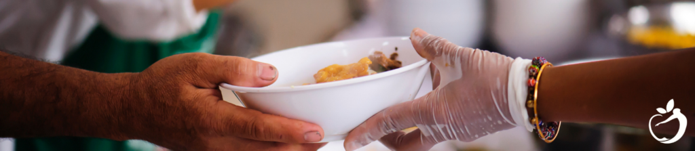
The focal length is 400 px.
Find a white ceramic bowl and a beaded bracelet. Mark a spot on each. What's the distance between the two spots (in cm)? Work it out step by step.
White ceramic bowl: at (336, 95), depth ≈ 30.9 cm
Beaded bracelet: at (532, 98), depth ≈ 31.2 cm
Offset in the image plane ≈ 15.3 cm
Depth offset = 31.2 − 30.9 = 0.3 cm
Distance = √(offset in the image plane² + depth offset²) = √(15.3² + 0.3²) = 15.3 cm
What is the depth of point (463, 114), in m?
0.338
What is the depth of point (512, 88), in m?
0.315
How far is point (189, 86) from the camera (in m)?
0.351
